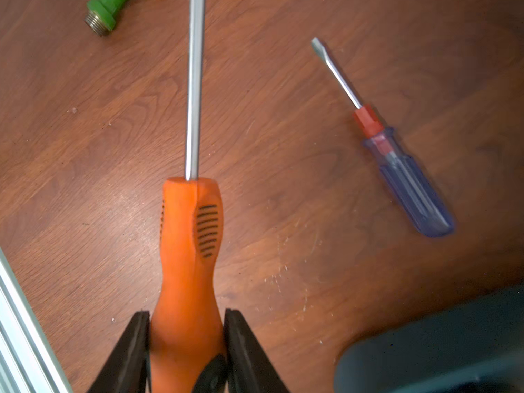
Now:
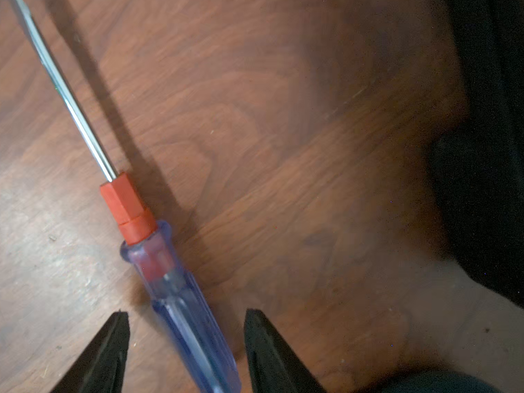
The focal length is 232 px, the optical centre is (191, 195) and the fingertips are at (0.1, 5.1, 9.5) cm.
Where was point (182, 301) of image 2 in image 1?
[401, 166]
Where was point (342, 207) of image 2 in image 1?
[506, 126]
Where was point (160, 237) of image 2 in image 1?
[385, 134]
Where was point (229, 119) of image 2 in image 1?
[422, 80]
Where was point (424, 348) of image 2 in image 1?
out of view
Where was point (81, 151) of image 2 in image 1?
[336, 99]
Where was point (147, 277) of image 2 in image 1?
[380, 151]
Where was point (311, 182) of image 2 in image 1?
[480, 111]
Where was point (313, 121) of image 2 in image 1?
[479, 77]
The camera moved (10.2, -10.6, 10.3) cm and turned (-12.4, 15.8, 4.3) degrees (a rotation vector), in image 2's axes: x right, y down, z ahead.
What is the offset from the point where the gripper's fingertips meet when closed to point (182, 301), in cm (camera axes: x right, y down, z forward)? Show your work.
Match in image 1: (401, 166)
Lens distortion: small
With the camera's turn undone = (401, 166) rotated by (12.4, -15.8, -4.3) degrees = (309, 111)
Disparity in y = 111 - 301 = -190 px
Pixels from centre = 111 - 195 = -84 px
Depth = (focal length * move down - pixels from centre * move ahead) / disparity = (232 * (-10.6) - (-84) * 10.3) / (-190) = (-2459.2 - (-865.2)) / (-190) = -1594 / (-190) = 8.4 cm
Right of the camera: about -0.3 cm
Down from the camera: about 3.6 cm
From the fingertips = (right, down, depth) - fingertips = (-0.3, 3.6, 8.4) - (0.1, 5.1, 9.5) = (-0.4, -1.5, -1.1) cm
Is that point where the fingertips would close? maybe
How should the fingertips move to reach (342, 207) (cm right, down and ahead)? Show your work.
Match in image 1: (506, 126)
Lens distortion: small, but non-square pixels can throw off triangulation
Depth by eye: about 10.1 cm
Right of the camera = (x - centre x) * depth / focal length = (342 - 191) * 10.1 / 232 = 6.6 cm
Down from the camera = (y - centre y) * depth / focal length = (207 - 195) * 10.1 / 232 = 0.5 cm
From the fingertips = (right, down, depth) - fingertips = (6.6, 0.5, 10.1) - (0.1, 5.1, 9.5) = (6.5, -4.6, 0.6) cm
Is that point where the fingertips would close? no
